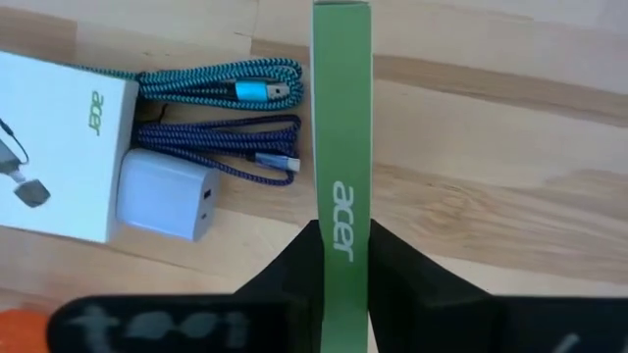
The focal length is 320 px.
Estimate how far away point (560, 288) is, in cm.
19.4
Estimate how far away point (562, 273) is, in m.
0.192
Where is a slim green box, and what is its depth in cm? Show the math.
Pixel: (340, 53)
Endpoints: (316, 177), (371, 176)
Apparent size = √((371 − 316)² + (177 − 176)²) = 55 px
Real size ≈ 1.7 cm
Depth = focal length × real size / apparent size = 320 × 1.7 / 55 = 9.9 cm
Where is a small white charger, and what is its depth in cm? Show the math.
Pixel: (167, 186)
Endpoints: (157, 231), (176, 158)
Apparent size = √((176 − 157)² + (231 − 158)²) = 75 px
Real size ≈ 4.1 cm
Depth = focal length × real size / apparent size = 320 × 4.1 / 75 = 17.5 cm
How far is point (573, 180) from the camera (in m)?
0.182
